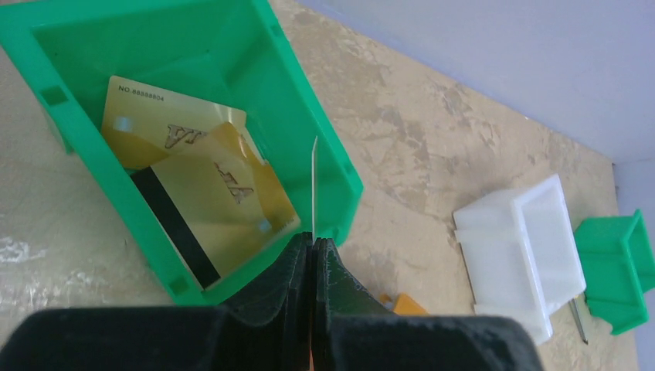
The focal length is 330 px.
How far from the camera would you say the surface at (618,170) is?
About 80.2 centimetres
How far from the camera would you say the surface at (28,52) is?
About 12.3 centimetres
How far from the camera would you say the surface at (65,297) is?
About 18.0 centimetres
